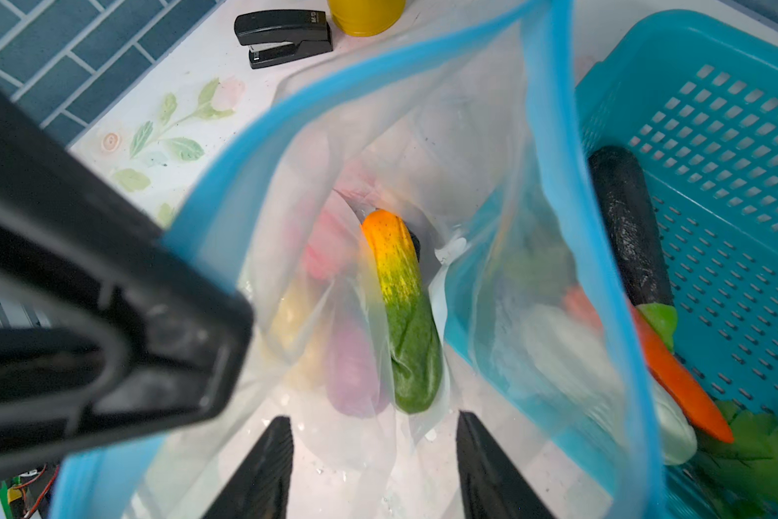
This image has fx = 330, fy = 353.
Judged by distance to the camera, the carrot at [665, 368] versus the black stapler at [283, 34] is closer.
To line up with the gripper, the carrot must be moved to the left in this image.
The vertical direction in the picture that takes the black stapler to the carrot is down.
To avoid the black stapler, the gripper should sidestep right.
